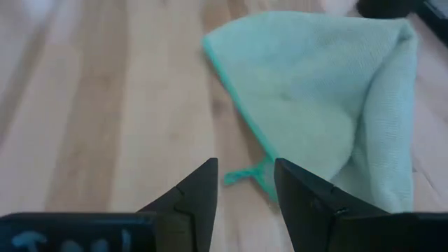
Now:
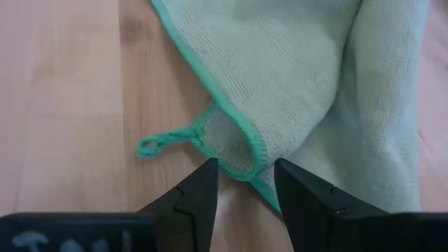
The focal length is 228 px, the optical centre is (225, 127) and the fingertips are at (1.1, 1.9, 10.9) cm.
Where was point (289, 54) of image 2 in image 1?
[320, 124]
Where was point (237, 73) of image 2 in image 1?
[283, 134]
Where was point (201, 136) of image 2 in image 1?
[260, 174]
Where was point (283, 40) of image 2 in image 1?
[316, 114]
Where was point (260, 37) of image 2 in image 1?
[300, 112]
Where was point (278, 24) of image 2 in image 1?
[311, 103]
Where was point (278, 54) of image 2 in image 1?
[311, 122]
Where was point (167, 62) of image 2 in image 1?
[239, 128]
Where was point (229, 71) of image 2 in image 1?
[277, 133]
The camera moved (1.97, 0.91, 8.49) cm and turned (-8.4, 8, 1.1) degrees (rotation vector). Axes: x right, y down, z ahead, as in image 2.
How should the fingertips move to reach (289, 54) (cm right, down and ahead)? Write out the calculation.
Match in image 1: (320, 124)
Lens distortion: small
With the camera's turn undone = (320, 124) rotated by (8.4, -8, -1.1) degrees = (285, 90)
Shift in y = 90 − 54 = 36 px
Pixels from centre = 90 − 127 = -37 px
Depth = (focal length × move down − pixels from centre × move ahead) ÷ shift = (228 × 0.91 − (-37) × 8.49) ÷ 36 = (207.48 − (-314.13)) ÷ 36 = 521.61 ÷ 36 = 14.5 cm
Right of the camera = (x − centre x) × depth ÷ focal length = (289 − 225) × 14.5 ÷ 228 = 4.1 cm
Down from the camera = (y − centre y) × depth ÷ focal length = (54 − 127) × 14.5 ÷ 228 = -4.6 cm
From the fingertips = (right, down, depth) − fingertips = (4.1, -4.6, 14.5) − (1.1, 1.9, 10.9) = (3.0, -6.5, 3.6) cm
Between the fingers? no
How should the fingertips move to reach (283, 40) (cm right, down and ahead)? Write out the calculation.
Match in image 1: (316, 114)
Lens distortion: small
With the camera's turn undone = (316, 114) rotated by (8.4, -8, -1.1) degrees = (282, 80)
Shift in y = 80 − 40 = 40 px
Pixels from centre = 80 − 127 = -47 px
Depth = (focal length × move down − pixels from centre × move ahead) ÷ shift = (228 × 0.91 − (-47) × 8.49) ÷ 40 = (207.48 − (-399.03)) ÷ 40 = 606.51 ÷ 40 = 15.2 cm
Right of the camera = (x − centre x) × depth ÷ focal length = (283 − 225) × 15.2 ÷ 228 = 3.9 cm
Down from the camera = (y − centre y) × depth ÷ focal length = (40 − 127) × 15.2 ÷ 228 = -5.8 cm
From the fingertips = (right, down, depth) − fingertips = (3.9, -5.8, 15.2) − (1.1, 1.9, 10.9) = (2.8, -7.7, 4.3) cm
Between the fingers? no
